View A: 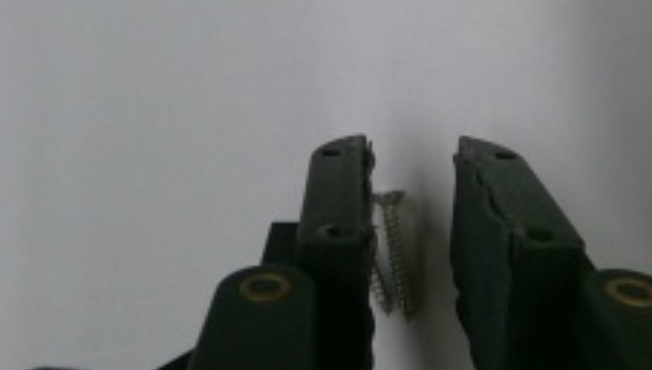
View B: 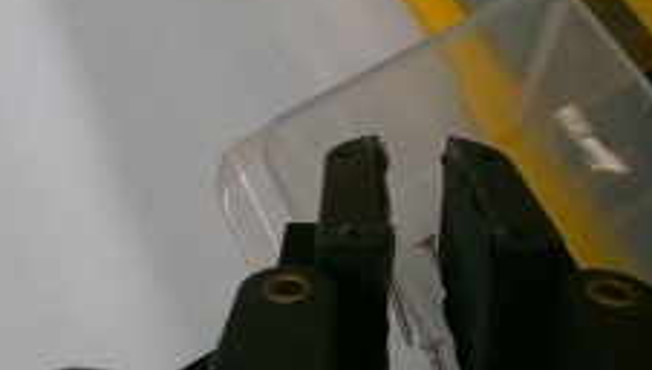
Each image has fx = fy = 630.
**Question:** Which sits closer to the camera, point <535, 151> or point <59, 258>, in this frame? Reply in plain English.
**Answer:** Depth-wise, of point <535, 151> and point <59, 258>, the nearer is point <535, 151>.

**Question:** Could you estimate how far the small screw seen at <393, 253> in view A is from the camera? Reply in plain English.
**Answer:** The small screw seen at <393, 253> in view A sits 12cm from the camera.

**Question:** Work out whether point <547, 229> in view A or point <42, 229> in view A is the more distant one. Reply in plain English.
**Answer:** Seen from the camera, of point <547, 229> in view A and point <42, 229> in view A the further one is point <42, 229> in view A.

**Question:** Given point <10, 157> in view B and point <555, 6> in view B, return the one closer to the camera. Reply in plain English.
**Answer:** Looking at point <10, 157> in view B and point <555, 6> in view B, the camera sits closer to point <555, 6> in view B.

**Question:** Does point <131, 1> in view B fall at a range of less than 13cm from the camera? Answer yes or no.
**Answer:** no

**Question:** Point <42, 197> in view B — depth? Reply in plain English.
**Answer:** Point <42, 197> in view B has a depth from the camera of 23cm.

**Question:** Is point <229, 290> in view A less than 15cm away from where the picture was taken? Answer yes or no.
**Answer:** yes

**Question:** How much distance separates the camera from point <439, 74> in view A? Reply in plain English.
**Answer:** The range from the camera to point <439, 74> in view A is 13cm.

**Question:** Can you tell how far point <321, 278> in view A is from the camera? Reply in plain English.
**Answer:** Seen from the camera, point <321, 278> in view A lies at a depth of 8cm.

